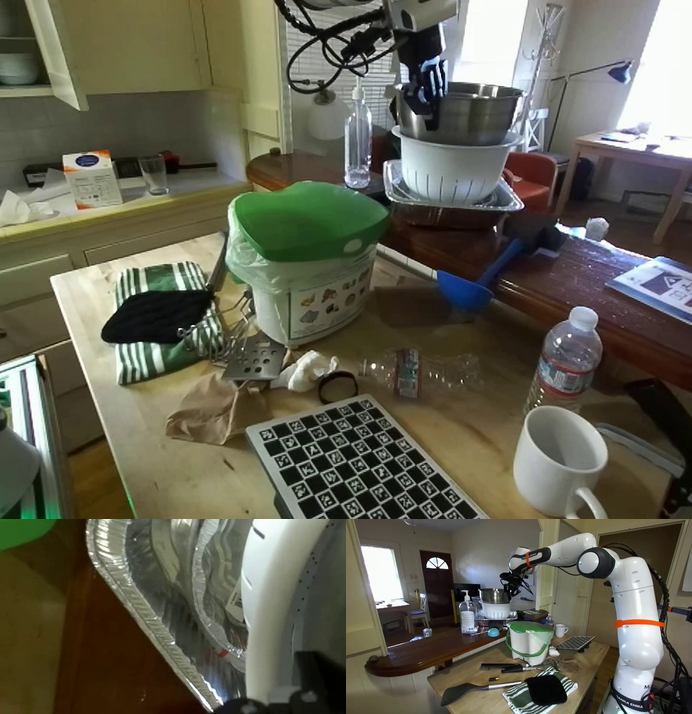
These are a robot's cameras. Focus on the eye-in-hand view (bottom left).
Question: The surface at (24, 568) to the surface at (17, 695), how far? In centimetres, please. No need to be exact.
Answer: 15

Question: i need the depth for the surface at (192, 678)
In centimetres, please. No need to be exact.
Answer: 31

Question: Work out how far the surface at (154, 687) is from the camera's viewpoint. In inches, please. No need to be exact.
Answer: 15

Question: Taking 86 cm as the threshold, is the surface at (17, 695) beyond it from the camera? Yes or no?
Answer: No

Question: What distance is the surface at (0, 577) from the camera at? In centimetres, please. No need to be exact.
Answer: 47

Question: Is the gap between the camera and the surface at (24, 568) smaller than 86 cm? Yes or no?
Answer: Yes

